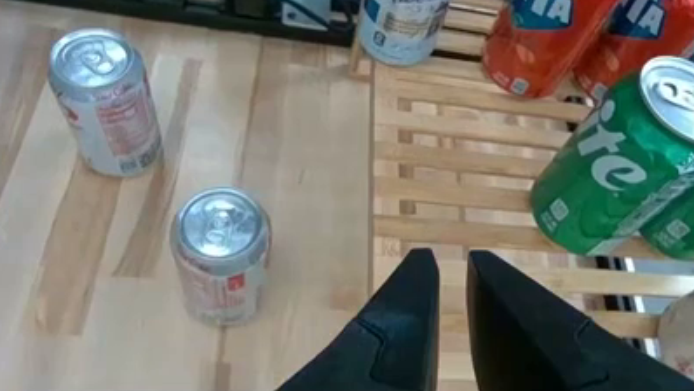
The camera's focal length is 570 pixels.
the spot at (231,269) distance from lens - 37.1 centimetres
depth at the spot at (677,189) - 26.5 centimetres
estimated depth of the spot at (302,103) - 58.4 centimetres
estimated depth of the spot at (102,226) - 49.1 centimetres
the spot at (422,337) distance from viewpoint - 7.1 centimetres
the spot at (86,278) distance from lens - 46.8 centimetres
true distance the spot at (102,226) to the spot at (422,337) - 47.0 centimetres
